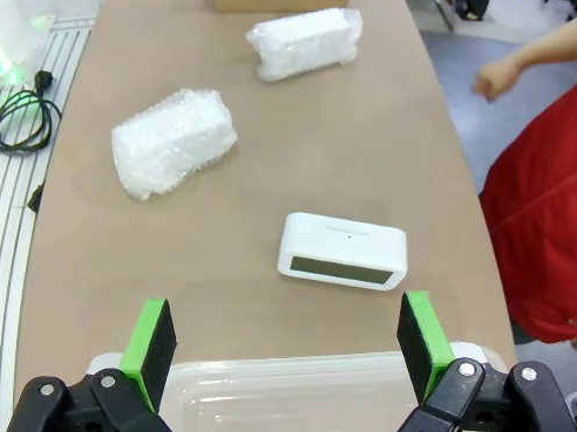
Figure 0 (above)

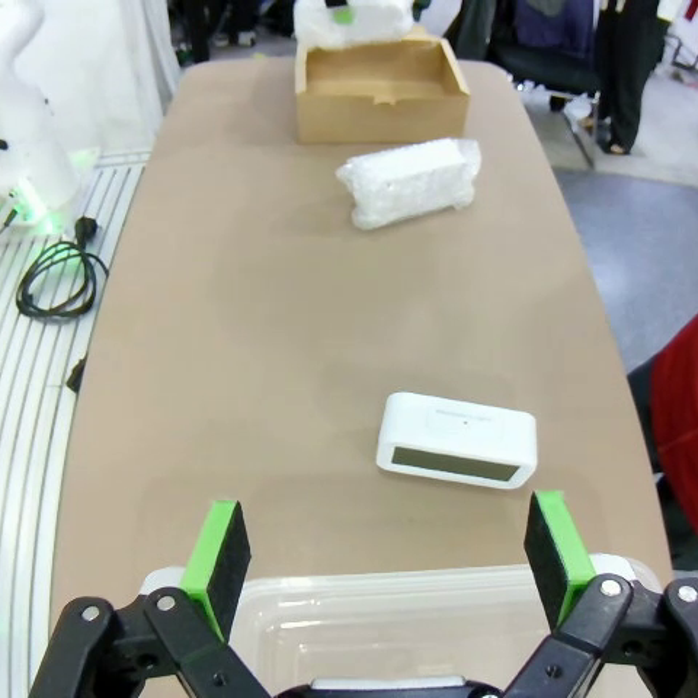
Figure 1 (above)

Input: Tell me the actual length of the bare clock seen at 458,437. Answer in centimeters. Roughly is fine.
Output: Probably 14 centimetres.
